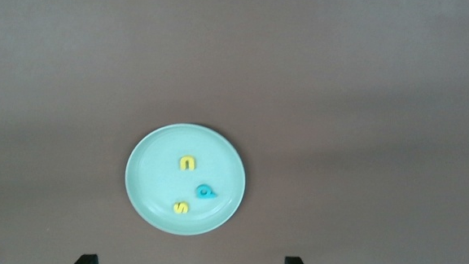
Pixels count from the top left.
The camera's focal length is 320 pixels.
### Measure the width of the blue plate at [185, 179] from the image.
19.8cm

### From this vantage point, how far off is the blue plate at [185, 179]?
54.3cm

